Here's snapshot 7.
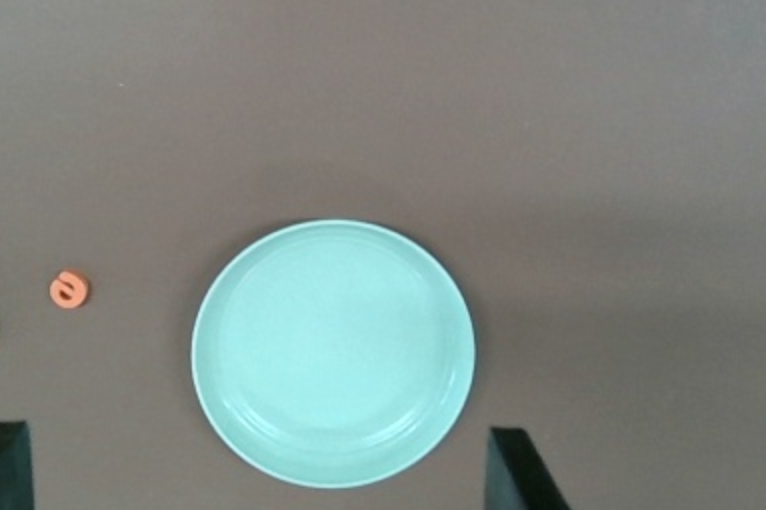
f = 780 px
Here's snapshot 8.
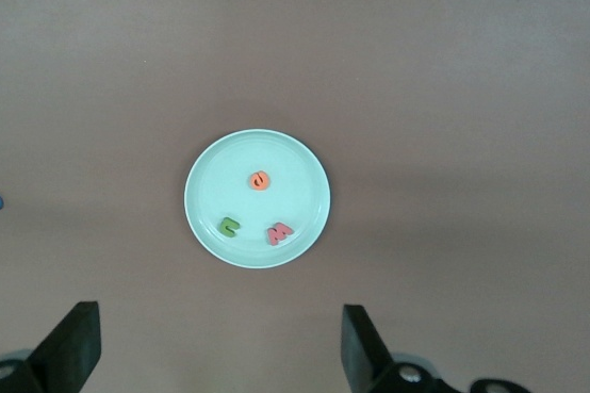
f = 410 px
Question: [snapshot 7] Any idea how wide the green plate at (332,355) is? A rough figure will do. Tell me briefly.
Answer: The span of the green plate at (332,355) from edge to edge is 200 mm.

